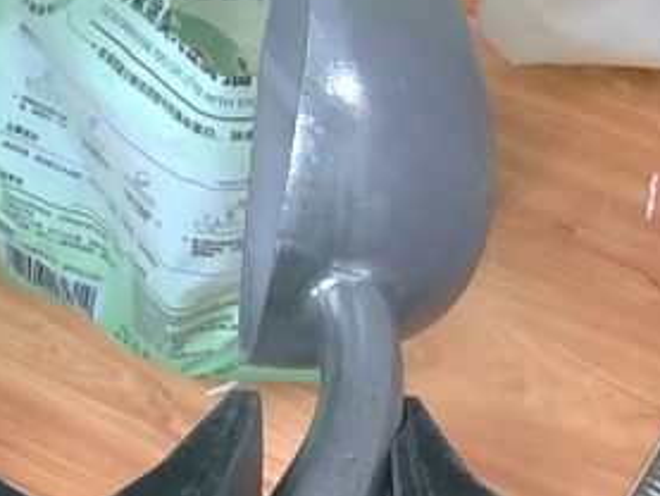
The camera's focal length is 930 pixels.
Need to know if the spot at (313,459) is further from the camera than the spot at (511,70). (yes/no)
No.
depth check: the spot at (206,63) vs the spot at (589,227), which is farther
spot at (589,227)
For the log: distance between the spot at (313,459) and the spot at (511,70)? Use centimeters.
45.0
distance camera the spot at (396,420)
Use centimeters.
12.8
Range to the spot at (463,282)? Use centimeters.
16.4
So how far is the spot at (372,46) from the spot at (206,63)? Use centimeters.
20.8
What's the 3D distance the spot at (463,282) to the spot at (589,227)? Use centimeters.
35.2
